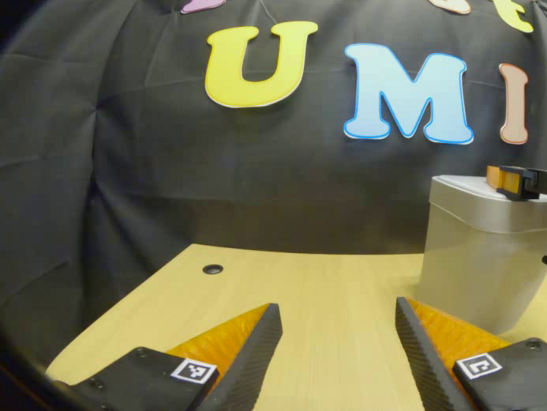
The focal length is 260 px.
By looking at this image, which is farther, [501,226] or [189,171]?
[189,171]

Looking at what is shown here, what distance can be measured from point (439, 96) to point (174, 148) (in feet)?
2.783

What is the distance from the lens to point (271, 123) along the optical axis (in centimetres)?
69.0

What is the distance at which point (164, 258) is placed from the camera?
2.946 ft

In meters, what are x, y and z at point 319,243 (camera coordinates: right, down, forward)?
(0.137, 0.131, 0.753)

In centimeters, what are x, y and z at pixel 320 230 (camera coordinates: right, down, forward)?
(13.7, 8.5, 74.1)

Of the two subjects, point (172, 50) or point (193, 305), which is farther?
point (172, 50)

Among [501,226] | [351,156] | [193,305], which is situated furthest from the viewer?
[351,156]

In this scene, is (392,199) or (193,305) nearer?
(193,305)

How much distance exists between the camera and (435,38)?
0.508 metres

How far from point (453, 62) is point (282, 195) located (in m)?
0.735

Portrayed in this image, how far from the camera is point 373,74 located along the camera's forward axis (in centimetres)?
59.0

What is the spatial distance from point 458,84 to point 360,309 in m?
0.779

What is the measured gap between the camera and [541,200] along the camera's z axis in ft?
0.655

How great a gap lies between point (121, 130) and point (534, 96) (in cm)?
157.0

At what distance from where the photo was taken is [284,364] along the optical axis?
344mm

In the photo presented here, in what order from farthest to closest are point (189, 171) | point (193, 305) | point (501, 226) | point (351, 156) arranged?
point (189, 171), point (351, 156), point (193, 305), point (501, 226)

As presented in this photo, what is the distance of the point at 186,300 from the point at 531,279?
27.46 inches

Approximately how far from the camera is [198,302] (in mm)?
532

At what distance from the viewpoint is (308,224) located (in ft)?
2.442

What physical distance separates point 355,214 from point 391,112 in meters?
0.355

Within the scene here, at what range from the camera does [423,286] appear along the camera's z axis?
1.456ft

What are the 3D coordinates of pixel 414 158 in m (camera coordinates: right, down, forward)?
(0.398, -0.153, 0.626)
